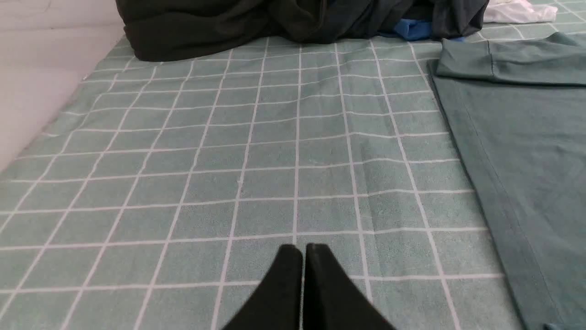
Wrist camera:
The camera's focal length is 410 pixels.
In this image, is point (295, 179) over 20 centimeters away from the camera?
Yes

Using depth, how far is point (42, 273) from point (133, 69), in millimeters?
331

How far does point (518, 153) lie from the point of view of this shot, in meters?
0.348

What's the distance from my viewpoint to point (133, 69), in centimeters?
54.9

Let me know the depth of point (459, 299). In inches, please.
9.8

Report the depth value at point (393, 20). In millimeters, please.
542

